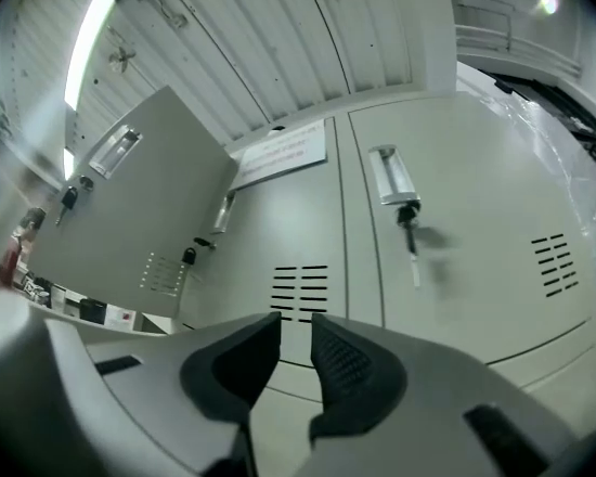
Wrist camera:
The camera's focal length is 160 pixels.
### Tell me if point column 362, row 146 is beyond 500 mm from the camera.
nope

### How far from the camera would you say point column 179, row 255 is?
Roughly 270 mm from the viewpoint.

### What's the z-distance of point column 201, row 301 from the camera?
I'd estimate 228 mm.

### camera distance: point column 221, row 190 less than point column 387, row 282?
nope

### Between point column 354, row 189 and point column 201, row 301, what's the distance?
roughly 279 mm

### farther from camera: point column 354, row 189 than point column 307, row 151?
nope

